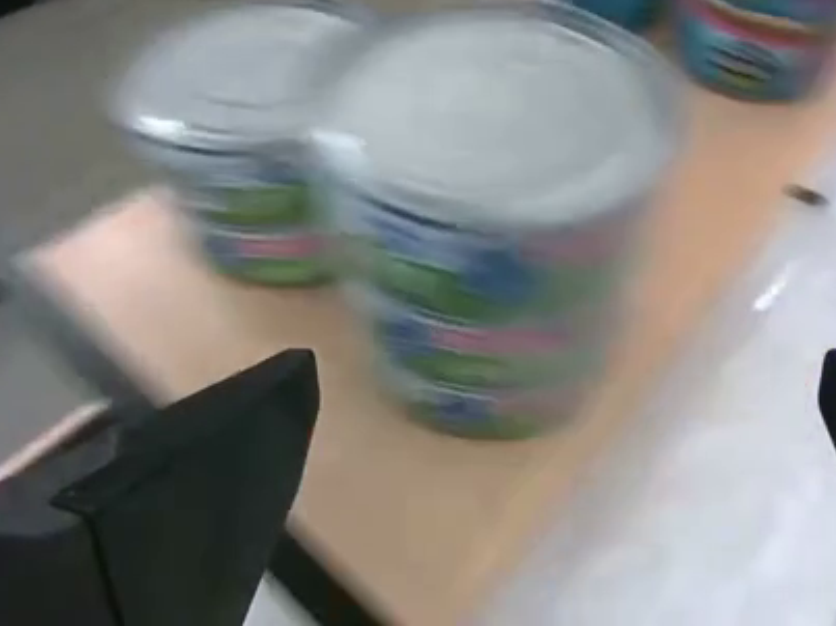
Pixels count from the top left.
How much do the fingers need to go left or right to get in line with the tuna can @ x=498, y=131 (m)?
0.013 left
How far does the hand have to reach forward to get level with the tuna can @ x=498, y=131 (m)? Number only.
0.048
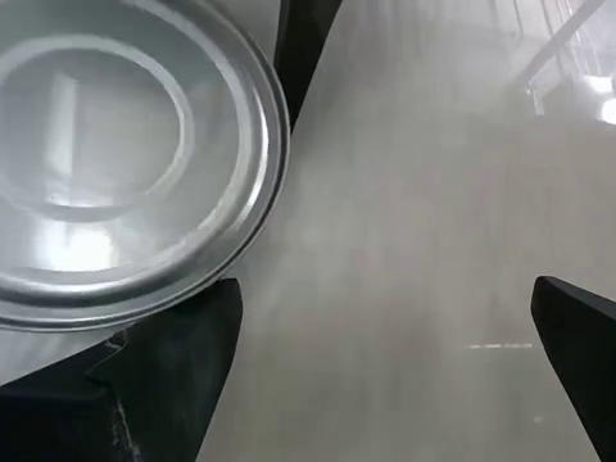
How much do the fingers need to go left or right to get in line with the silver-lidded can @ x=118, y=116 (m)?
0.078 left
How far does the hand have to reach forward to get level with the silver-lidded can @ x=118, y=116 (m)? Number only.
0.024
